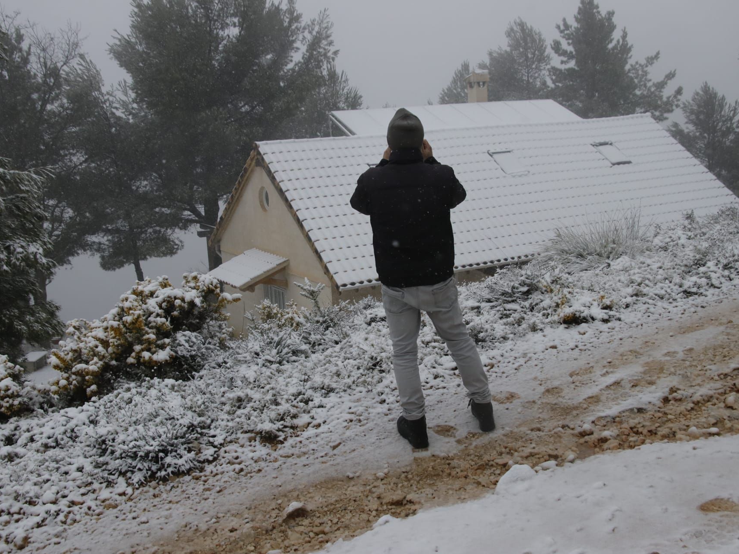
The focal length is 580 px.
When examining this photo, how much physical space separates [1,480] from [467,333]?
310 centimetres

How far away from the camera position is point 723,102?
3321 centimetres

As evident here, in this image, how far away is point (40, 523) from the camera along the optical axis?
3.38m

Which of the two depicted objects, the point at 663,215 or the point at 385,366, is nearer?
the point at 385,366

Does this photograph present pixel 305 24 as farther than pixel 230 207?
Yes

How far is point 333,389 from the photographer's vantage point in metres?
4.66

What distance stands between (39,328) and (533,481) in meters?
12.1

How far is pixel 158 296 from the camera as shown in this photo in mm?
6212

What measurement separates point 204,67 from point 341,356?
22.3 metres

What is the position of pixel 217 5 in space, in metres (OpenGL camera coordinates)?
(-6.63, 11.85, -25.50)

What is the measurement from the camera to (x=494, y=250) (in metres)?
11.4

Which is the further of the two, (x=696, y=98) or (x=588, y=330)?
(x=696, y=98)

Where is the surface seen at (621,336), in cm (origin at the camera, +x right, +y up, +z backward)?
(220, -52, -504)

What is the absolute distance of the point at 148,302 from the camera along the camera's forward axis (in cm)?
602

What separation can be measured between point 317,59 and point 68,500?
2671 centimetres

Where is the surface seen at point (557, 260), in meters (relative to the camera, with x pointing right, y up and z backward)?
(2.48, 0.21, -7.62)

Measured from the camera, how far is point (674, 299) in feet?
18.9

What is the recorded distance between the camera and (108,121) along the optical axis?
2519cm

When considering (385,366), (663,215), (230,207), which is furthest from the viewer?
(230,207)

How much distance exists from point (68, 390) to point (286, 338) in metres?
2.04

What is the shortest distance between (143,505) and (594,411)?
9.26 ft

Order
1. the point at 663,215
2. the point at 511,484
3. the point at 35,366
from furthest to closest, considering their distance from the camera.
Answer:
the point at 35,366
the point at 663,215
the point at 511,484

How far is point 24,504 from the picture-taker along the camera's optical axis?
353 cm
